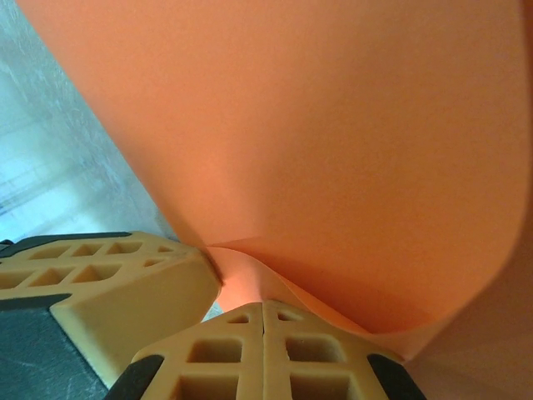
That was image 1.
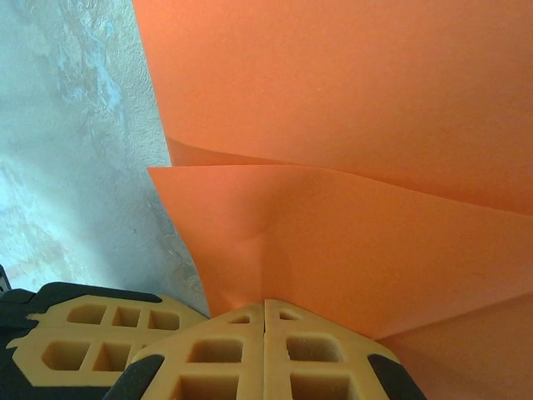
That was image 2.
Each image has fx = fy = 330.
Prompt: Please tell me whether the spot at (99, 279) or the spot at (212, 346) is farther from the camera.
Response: The spot at (99, 279)

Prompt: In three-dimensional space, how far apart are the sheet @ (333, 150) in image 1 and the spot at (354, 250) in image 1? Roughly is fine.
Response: Roughly 19 mm

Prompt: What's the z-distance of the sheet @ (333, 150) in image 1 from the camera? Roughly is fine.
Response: Roughly 49 mm

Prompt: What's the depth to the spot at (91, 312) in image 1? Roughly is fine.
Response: Roughly 75 mm

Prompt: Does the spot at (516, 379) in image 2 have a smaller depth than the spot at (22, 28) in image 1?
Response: Yes

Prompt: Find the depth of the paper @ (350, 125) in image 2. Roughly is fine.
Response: Roughly 57 mm

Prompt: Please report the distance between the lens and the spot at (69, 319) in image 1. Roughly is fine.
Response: Roughly 73 mm

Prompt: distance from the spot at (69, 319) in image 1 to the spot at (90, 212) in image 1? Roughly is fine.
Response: Roughly 108 mm

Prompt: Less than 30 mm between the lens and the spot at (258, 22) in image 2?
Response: No

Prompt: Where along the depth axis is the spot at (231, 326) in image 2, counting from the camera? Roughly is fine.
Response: Roughly 75 mm

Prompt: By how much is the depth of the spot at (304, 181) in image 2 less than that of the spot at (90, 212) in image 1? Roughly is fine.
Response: 102 mm

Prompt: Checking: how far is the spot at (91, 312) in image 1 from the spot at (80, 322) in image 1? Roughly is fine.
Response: Roughly 3 mm

